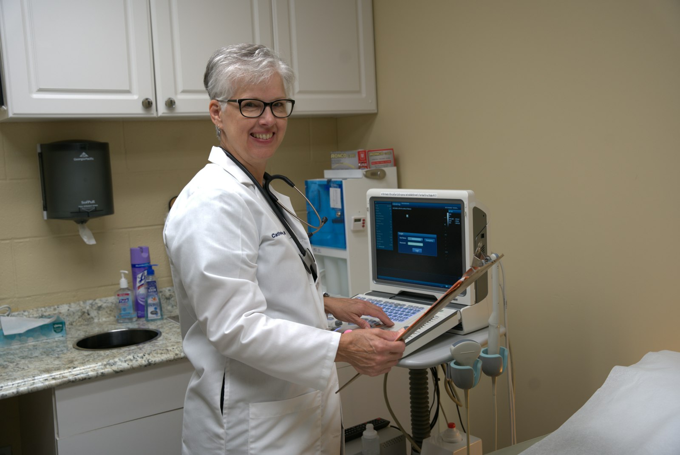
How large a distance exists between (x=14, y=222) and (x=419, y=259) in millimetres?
1538

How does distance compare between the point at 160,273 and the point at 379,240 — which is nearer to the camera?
the point at 379,240

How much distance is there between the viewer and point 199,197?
3.95ft

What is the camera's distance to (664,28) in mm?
1580

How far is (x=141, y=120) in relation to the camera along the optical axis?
2.42m

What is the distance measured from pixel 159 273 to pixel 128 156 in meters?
0.50

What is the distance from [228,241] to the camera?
1161 millimetres

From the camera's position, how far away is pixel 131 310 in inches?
92.5

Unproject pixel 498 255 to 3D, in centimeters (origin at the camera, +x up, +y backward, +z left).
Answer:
(-7, -141, -38)

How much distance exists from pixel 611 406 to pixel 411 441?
0.52 meters

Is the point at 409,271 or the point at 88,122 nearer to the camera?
the point at 409,271

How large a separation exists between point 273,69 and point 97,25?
1037mm

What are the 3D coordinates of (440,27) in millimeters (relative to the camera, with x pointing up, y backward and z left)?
(774, -2297, -387)

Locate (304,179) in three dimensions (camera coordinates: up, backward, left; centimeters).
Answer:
(23, -286, 17)

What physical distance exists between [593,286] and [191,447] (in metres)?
1.25

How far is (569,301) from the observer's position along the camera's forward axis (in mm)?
1905

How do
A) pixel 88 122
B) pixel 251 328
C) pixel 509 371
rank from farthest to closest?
pixel 88 122, pixel 509 371, pixel 251 328

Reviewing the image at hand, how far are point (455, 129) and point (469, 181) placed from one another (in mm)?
209

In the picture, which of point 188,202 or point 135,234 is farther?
point 135,234

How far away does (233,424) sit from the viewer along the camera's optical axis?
1255mm

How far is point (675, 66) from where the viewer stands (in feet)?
5.13

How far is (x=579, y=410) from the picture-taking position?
133 cm

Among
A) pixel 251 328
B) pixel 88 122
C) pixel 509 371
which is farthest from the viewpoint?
pixel 88 122
